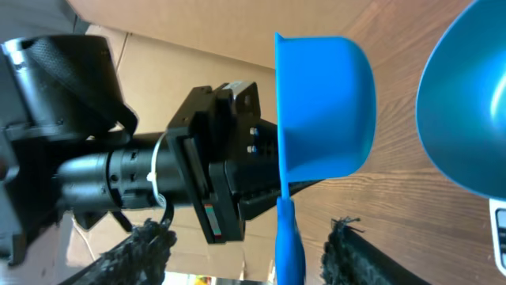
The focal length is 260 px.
L/R offset to the small blue scoop at (324,72) from the tips? I need it in centimeters. Tell me briefly.
From here, 3.3 cm right.

I need the approach-axis distance from the fingertips to the small blue scoop at (324,72). I need it in centimeters. Tell me briefly.
About 4.7 cm along the axis.

Gripper vs the small blue scoop at (324,72) in the camera picture: move up or move down to point straight at it? Answer in a sentence.
It has to go up to point at the small blue scoop at (324,72).

